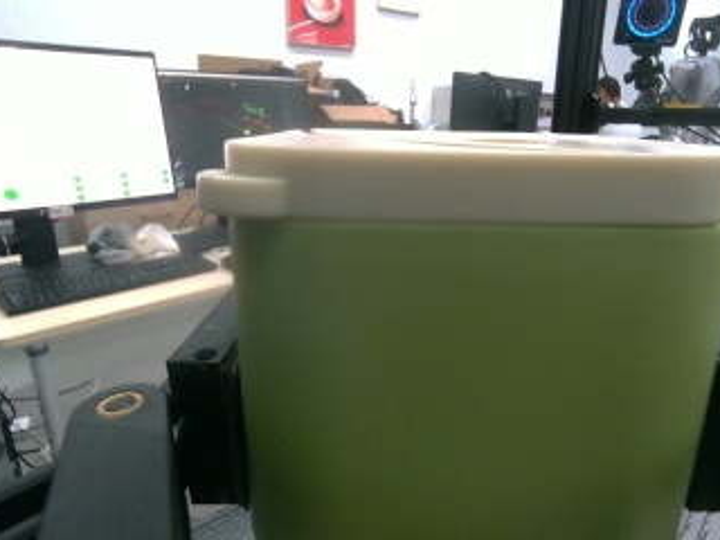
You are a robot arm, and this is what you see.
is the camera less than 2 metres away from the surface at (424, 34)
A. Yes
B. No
B
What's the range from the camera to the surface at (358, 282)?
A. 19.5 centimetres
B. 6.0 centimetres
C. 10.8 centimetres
B
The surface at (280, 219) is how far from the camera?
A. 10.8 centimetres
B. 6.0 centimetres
B
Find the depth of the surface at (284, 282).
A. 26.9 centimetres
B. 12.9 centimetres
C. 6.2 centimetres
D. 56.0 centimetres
C
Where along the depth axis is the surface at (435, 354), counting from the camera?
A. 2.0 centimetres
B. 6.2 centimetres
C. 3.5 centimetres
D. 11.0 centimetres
B
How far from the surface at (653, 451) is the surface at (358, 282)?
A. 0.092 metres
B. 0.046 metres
B
